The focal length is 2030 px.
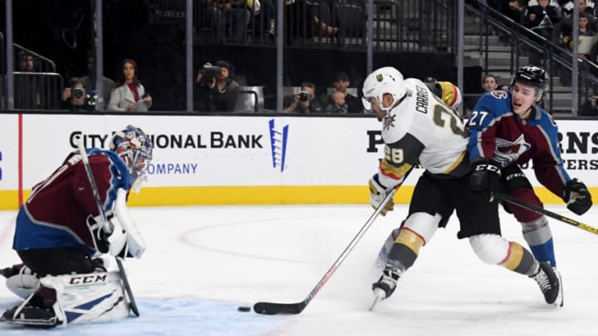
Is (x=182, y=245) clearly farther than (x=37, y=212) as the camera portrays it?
Yes

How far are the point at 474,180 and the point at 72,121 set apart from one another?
8.60m

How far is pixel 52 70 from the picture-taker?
675 inches

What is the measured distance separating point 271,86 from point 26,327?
35.1ft

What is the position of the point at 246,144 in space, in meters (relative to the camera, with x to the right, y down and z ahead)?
(-0.45, -0.20, 17.19)

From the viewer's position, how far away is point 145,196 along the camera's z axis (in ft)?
54.6

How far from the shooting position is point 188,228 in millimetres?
13773

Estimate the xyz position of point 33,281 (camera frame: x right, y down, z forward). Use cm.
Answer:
(-102, 44, 786)

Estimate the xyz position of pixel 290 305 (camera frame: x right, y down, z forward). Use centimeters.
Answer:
(-3, 53, 784)

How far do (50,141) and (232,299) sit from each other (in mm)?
7772

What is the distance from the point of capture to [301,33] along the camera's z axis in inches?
722

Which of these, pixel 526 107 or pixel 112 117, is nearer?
pixel 526 107

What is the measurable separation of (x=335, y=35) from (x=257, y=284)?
946cm

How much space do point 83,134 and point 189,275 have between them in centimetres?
659

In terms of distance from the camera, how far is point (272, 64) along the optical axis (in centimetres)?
1784

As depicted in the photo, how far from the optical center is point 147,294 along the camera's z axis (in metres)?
8.70

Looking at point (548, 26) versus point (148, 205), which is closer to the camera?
point (148, 205)

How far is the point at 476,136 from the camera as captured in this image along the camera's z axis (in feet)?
27.5

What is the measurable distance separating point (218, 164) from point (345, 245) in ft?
15.5

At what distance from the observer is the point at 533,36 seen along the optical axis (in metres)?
20.4

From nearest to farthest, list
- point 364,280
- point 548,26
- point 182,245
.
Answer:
1. point 364,280
2. point 182,245
3. point 548,26

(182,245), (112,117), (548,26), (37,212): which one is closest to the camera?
(37,212)

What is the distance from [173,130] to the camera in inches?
662
